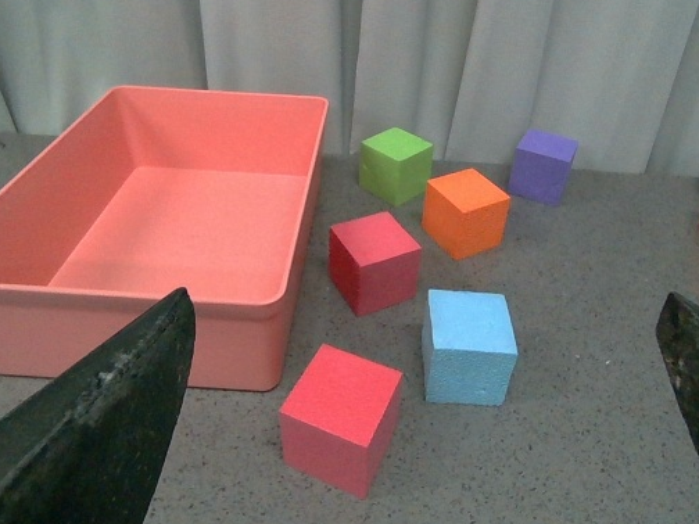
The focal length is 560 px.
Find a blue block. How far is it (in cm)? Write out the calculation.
Location: (469, 343)
Endpoints: (470, 291), (470, 404)
Apparent size = 404 - 291 = 113 px
True size ~ 8.3 cm
Depth = focal length * true size / apparent size = 560 * 8.3 / 113 = 41.1 cm
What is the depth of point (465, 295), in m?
0.426
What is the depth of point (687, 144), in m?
0.709
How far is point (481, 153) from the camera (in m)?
0.724
